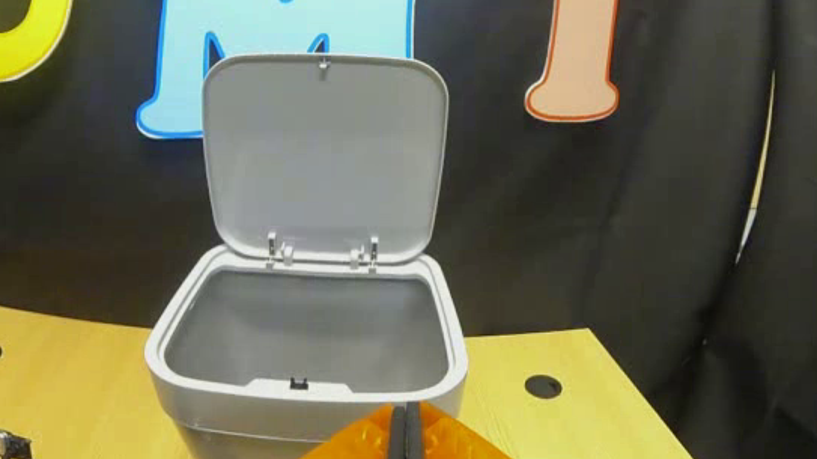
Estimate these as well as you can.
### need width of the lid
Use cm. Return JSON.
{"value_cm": 18.7}

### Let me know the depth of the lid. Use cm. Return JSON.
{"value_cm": 35.0}

